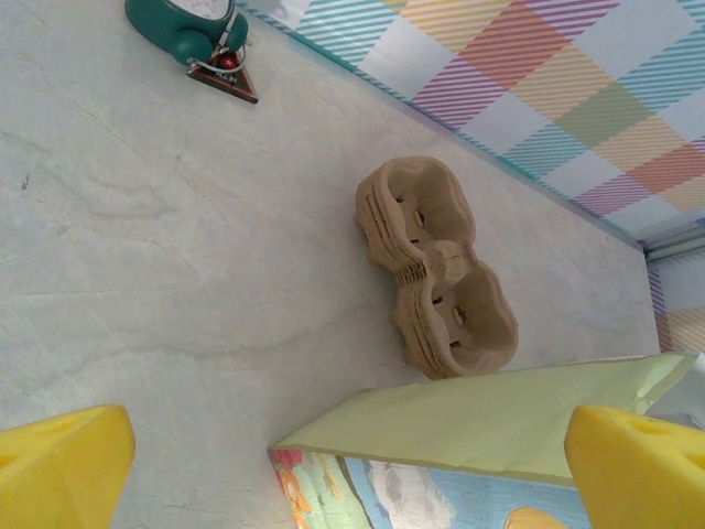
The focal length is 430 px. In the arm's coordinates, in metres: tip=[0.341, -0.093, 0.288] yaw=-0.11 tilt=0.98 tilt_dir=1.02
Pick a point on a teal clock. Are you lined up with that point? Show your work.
Teal clock: pixel (194, 30)
Going straight down, the gripper lands at: (144, 443)
Error right in the image: about -0.022 m, after correcting for the viewing angle (in raw pixels, the point is right of the landing spot)
Error up in the image: about 0.333 m
Image right, in the arm's axes = (cos(yaw), sin(yaw)) = (cos(-0.11), sin(-0.11)) = (0.994, -0.110)
Image up, in the arm's axes = (-sin(yaw), cos(yaw)) = (0.110, 0.994)
Move = error right * image right + error up * image up = -0.022 * (0.994, -0.110) + 0.333 * (0.110, 0.994) = (0.015, 0.333) m
Goal = tip + move = (0.341, -0.093) + (0.015, 0.333) = (0.356, 0.240) m
Length of the move = sqrt(0.015^2 + 0.333^2) = 0.333 m
Lined up (within 0.02 m)? 0.333 >= 0.02, so no
